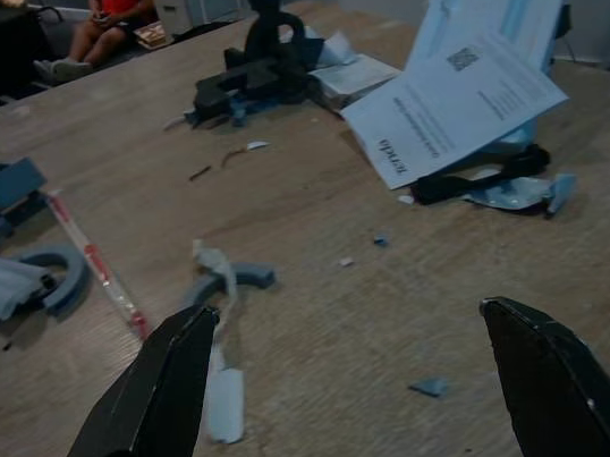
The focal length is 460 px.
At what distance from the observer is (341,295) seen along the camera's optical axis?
0.278m

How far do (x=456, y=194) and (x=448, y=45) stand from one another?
5.72 inches

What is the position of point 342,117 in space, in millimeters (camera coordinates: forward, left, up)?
(447, -37, 106)

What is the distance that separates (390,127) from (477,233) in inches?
4.87

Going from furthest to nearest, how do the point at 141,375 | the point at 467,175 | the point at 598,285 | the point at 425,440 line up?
the point at 467,175
the point at 598,285
the point at 425,440
the point at 141,375

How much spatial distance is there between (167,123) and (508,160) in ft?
1.109

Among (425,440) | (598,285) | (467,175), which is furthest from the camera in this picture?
(467,175)

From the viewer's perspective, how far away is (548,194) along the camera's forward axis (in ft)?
1.001

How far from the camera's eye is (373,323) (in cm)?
25.8

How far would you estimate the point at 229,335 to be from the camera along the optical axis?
10.52 inches

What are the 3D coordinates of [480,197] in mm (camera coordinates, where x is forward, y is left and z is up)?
(324, -123, 21)

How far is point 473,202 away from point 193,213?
21.0cm

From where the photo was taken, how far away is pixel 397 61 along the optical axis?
52.7cm

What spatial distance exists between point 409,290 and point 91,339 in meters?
0.195

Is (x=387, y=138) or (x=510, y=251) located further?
(x=387, y=138)

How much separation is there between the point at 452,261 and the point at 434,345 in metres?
0.065

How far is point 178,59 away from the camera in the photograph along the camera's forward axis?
0.640m

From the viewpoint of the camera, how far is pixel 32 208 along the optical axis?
0.402 metres

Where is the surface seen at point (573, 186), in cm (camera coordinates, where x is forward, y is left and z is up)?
(32.3, -18.8, 2.9)

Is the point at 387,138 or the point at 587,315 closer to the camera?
the point at 587,315

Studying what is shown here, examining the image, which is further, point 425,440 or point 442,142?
point 442,142

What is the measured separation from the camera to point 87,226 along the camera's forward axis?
37.1 centimetres

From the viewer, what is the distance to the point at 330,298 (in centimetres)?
27.7
